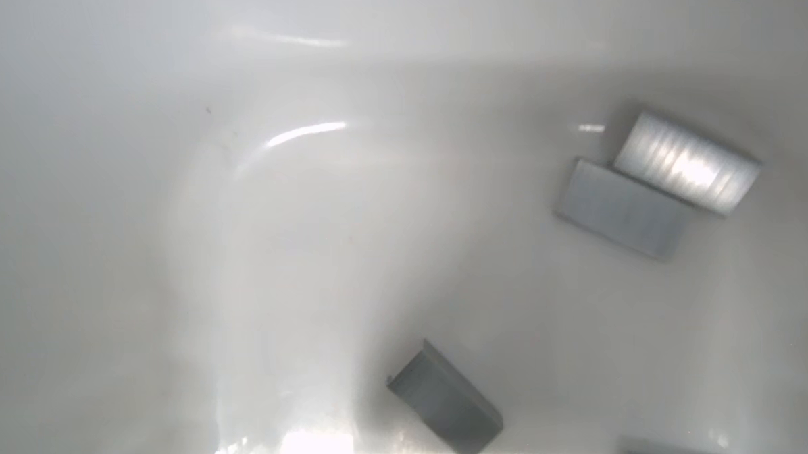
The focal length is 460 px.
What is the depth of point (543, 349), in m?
0.11
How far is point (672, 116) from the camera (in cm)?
9.9
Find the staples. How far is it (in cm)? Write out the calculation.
Position in the image: (448, 401)
Edges: (407, 363), (489, 444)
Apparent span = sqrt((489 - 407)**2 + (444 - 363)**2) = 115 px
Actual span ~ 2.8 cm
Depth = focal length * actual span / apparent span = 460 * 2.8 / 115 = 11.2 cm
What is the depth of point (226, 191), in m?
0.10
